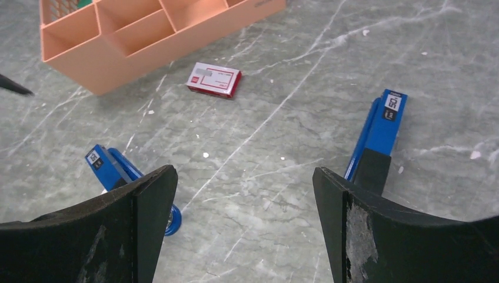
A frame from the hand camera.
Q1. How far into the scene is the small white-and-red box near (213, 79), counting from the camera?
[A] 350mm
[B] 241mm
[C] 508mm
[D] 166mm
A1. A

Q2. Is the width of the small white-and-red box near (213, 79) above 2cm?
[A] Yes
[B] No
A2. A

